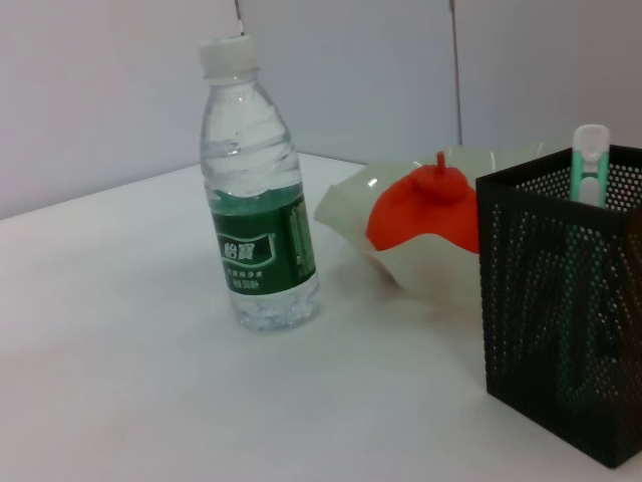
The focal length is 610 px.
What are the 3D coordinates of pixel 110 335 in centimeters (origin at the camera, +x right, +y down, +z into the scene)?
(-15.0, 6.4, 42.4)

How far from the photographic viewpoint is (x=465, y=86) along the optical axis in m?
0.58

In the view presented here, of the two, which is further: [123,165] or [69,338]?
[123,165]

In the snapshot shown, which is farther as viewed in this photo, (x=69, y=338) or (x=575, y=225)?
(x=69, y=338)

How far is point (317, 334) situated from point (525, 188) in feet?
0.55

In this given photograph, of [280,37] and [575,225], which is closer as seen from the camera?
[575,225]

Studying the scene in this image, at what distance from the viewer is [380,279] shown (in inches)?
17.47

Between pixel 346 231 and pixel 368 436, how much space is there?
168mm

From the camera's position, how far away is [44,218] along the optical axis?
729 mm

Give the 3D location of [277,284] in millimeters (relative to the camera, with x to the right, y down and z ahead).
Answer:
(-32, 26, 380)

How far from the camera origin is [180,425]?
317 millimetres

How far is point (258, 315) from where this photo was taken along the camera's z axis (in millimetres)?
392

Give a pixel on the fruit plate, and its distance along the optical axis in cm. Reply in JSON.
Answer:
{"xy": [421, 264], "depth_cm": 36.1}

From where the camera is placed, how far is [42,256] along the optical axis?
0.60m

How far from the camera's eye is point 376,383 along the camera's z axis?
0.33 metres

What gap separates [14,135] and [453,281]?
623 millimetres

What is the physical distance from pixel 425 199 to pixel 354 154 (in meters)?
0.35

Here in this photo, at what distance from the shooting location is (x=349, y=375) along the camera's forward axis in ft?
1.11
